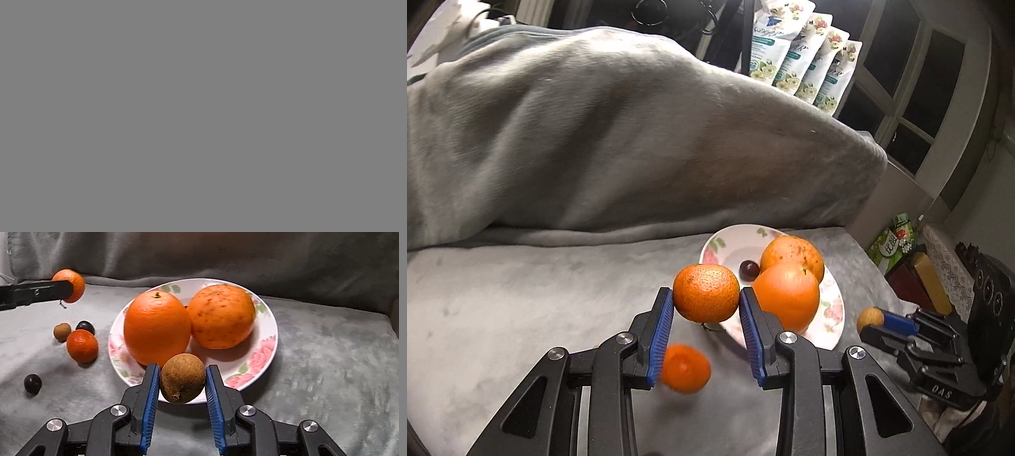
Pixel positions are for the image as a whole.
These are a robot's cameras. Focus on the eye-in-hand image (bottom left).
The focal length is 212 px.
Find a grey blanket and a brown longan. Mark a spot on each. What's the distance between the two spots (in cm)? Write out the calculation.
Grey blanket: at (315, 368), depth ≈ 18.5 cm
Brown longan: at (182, 383), depth ≈ 10.5 cm
Difference across the image ≈ 14.4 cm
Depth difference = 18.5 - 10.5 = 8.0 cm
Total distance = sqrt(difference across the image^2 + depth difference^2) = sqrt(14.4^2 + 8.0^2) = 16.5 cm
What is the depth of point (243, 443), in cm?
6.3
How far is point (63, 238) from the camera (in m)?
0.326
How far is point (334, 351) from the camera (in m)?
0.195
